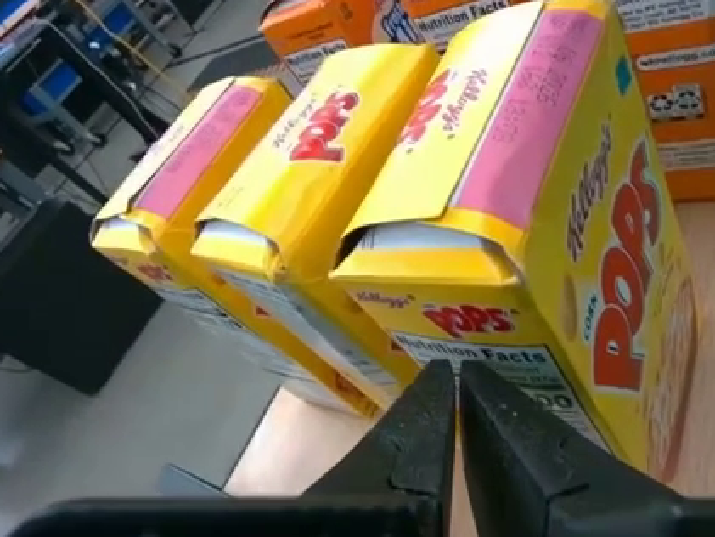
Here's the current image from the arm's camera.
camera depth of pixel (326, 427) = 24.3 cm
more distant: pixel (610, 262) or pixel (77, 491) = pixel (77, 491)
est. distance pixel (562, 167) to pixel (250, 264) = 6.9 cm
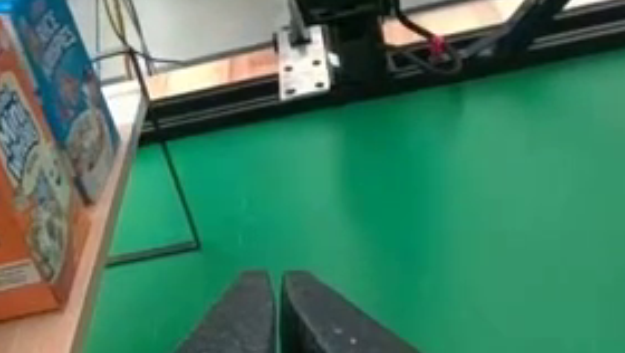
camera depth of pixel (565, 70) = 70.9 cm
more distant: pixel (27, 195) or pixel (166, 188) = pixel (166, 188)
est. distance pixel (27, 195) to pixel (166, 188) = 36.8 cm
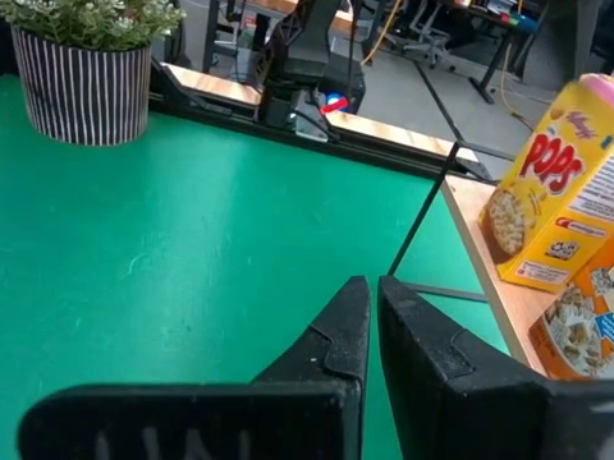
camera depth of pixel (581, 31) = 20.8 cm
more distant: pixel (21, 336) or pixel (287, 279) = pixel (287, 279)
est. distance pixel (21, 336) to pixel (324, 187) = 37.4 cm
